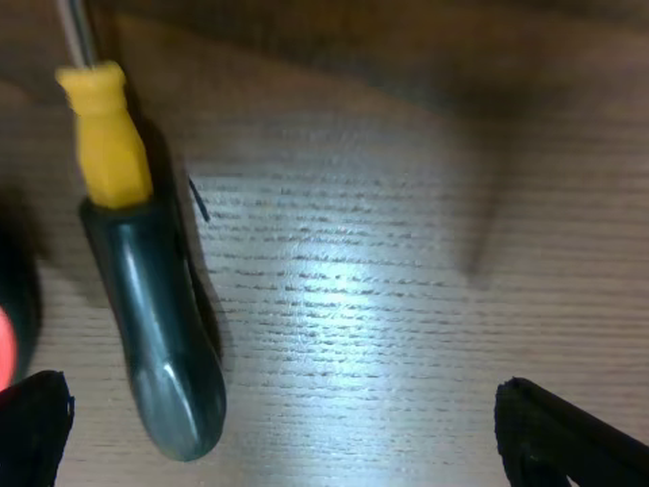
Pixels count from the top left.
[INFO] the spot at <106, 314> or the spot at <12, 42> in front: spot at <12, 42>
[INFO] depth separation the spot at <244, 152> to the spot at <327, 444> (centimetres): 5
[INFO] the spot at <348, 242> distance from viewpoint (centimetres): 11
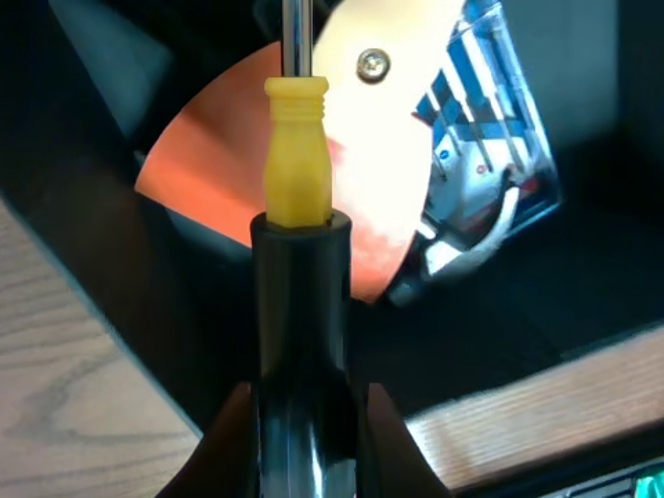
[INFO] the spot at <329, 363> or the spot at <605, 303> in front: spot at <329, 363>
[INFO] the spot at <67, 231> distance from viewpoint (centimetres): 11
